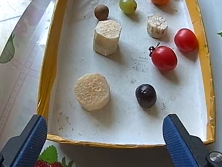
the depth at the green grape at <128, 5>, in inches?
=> 10.8 in
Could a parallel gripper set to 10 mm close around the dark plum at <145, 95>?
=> no
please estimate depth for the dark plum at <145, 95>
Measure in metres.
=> 0.211 m
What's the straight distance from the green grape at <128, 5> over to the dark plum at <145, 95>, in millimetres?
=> 137 mm
